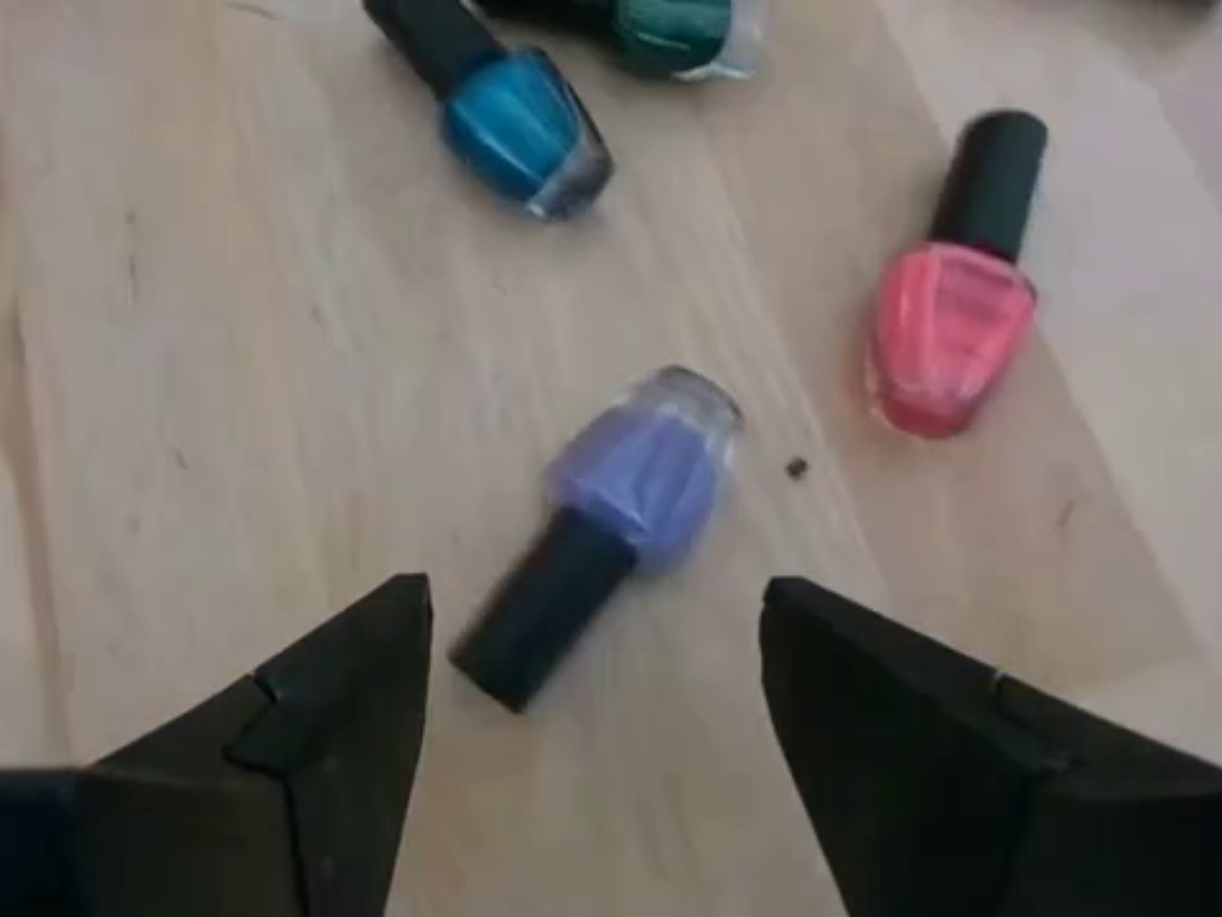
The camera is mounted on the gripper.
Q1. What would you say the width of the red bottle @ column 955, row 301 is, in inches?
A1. 0.8 in

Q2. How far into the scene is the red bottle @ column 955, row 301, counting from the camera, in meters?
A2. 0.141 m

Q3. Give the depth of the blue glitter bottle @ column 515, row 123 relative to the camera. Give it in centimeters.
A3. 15.3 cm

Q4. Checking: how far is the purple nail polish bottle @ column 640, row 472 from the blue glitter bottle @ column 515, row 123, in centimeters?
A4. 7.0 cm

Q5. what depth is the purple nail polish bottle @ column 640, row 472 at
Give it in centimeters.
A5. 13.4 cm

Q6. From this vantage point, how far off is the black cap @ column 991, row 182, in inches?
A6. 6.0 in

